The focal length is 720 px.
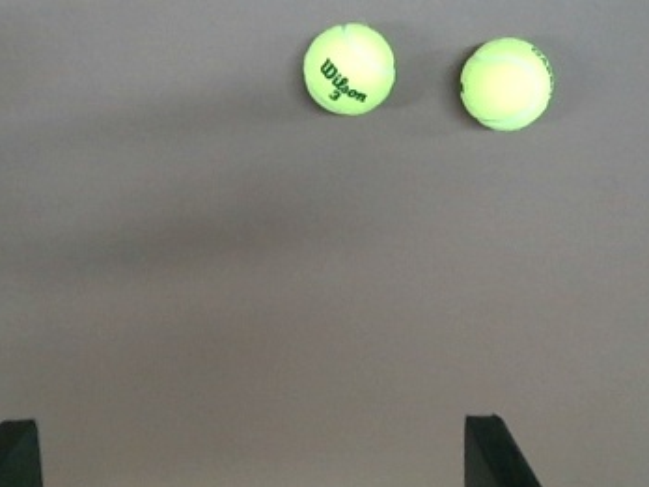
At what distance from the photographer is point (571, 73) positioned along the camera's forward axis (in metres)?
0.56

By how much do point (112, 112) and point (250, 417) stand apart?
29.5cm

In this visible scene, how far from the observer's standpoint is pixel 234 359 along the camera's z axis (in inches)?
25.43

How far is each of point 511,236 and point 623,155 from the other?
10.9 cm

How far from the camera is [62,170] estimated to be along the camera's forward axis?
1.936ft

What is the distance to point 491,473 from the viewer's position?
0.434 feet

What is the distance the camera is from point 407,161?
58.4cm

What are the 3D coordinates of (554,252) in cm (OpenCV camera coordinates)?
(19.1, 0.6, 60.9)

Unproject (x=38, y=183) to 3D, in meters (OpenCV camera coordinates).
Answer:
(-0.240, -0.050, 0.594)

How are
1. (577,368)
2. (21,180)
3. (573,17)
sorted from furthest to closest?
(577,368)
(21,180)
(573,17)

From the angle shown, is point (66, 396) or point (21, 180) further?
point (66, 396)

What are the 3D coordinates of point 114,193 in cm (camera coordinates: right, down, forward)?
(-17.5, -4.3, 59.6)

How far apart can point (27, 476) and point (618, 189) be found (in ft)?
1.77

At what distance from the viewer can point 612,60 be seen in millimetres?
555

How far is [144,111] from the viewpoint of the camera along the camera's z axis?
57.3cm

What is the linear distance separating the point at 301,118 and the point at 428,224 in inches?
5.39

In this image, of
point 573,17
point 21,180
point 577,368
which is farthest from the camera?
point 577,368

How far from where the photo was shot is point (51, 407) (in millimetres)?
666

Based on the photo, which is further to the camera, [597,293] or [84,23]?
[597,293]

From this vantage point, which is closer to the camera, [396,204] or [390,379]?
[396,204]

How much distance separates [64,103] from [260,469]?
0.37 metres

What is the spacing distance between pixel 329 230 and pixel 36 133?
0.26 metres

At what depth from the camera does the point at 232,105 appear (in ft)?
1.87
